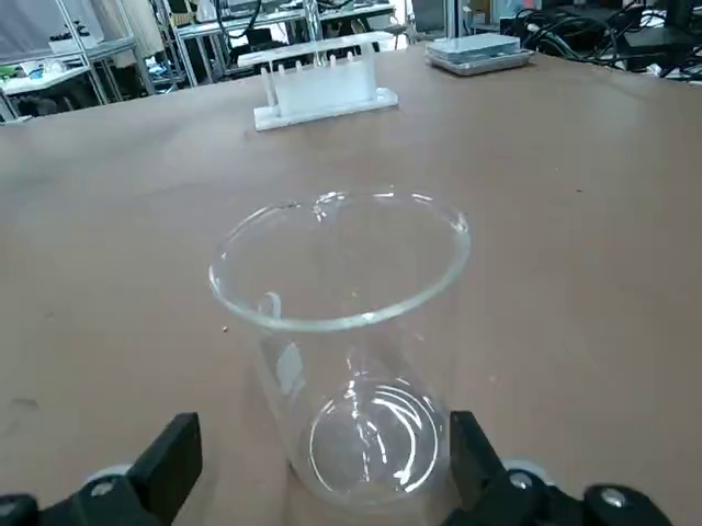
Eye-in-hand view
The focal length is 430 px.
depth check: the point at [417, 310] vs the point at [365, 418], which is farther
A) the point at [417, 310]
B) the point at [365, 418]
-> A)
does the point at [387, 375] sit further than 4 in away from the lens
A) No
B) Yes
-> B)
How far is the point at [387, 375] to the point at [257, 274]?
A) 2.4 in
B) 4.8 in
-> B)
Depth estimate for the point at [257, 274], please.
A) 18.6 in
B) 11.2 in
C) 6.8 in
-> B)
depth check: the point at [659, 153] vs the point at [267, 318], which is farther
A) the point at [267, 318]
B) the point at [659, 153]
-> B)
